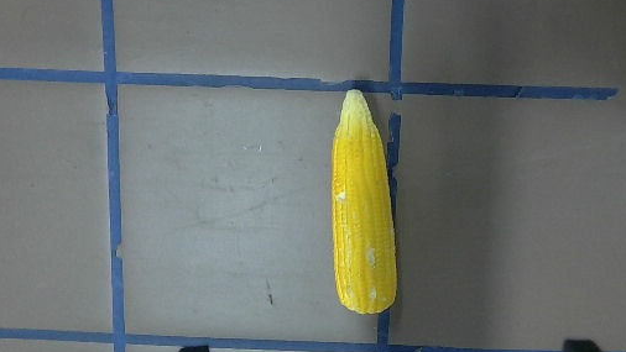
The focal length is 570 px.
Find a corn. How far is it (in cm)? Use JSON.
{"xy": [365, 269], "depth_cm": 45.5}
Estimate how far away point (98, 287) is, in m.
0.52
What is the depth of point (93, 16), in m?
0.47
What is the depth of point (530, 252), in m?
0.50
